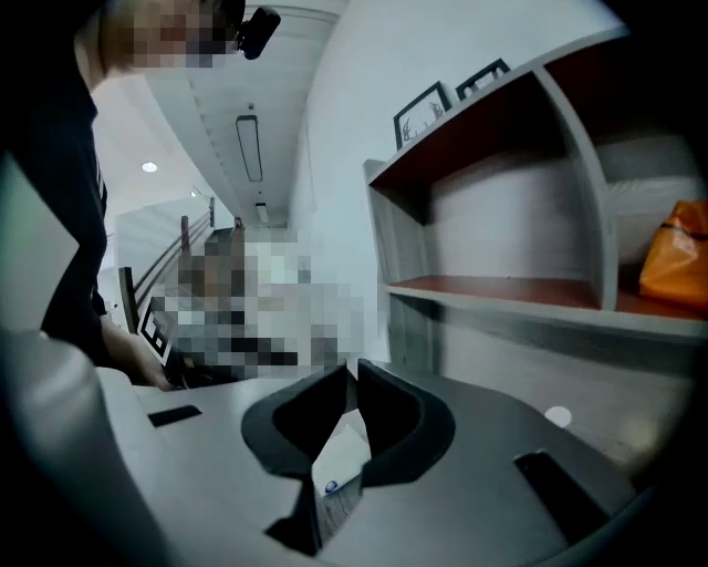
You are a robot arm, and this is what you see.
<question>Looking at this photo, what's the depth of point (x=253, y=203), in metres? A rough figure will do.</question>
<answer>Around 3.30 metres</answer>
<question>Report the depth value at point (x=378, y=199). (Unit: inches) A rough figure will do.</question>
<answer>Around 12 inches</answer>
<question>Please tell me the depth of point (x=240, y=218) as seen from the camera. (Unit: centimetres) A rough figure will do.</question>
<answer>Around 371 centimetres</answer>
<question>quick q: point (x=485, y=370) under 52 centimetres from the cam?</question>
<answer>Yes</answer>
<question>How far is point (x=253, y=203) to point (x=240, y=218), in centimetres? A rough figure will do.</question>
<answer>Around 78 centimetres</answer>
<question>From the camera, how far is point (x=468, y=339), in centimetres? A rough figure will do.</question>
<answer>Around 29 centimetres</answer>
